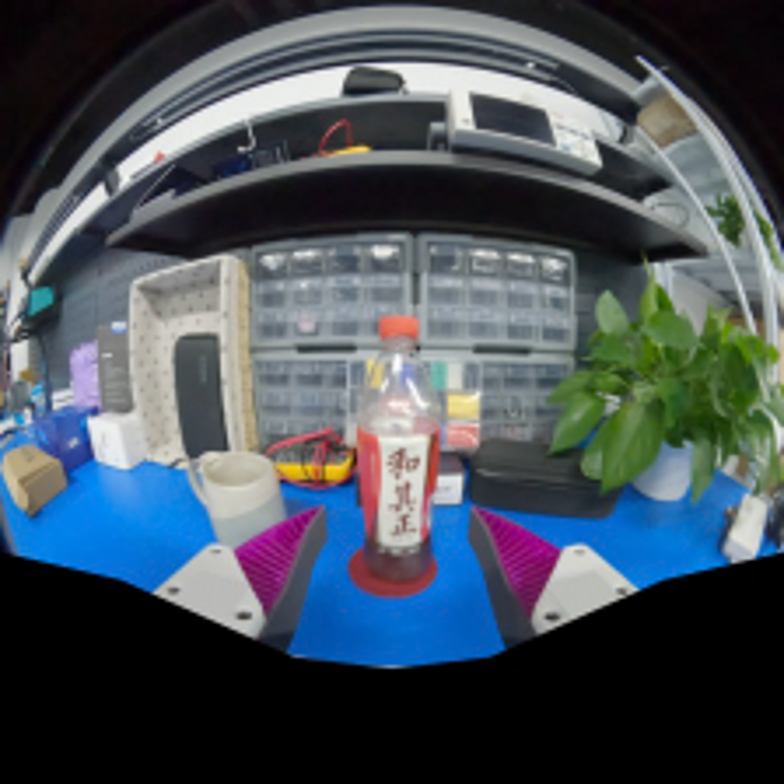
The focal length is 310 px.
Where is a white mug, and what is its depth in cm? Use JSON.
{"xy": [239, 491], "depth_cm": 22.2}
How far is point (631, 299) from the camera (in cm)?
60.2
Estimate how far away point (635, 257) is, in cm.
51.2
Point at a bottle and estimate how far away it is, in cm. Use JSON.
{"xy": [397, 418], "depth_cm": 19.7}
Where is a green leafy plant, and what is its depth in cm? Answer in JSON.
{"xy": [642, 369], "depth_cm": 28.4}
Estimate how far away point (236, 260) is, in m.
0.387
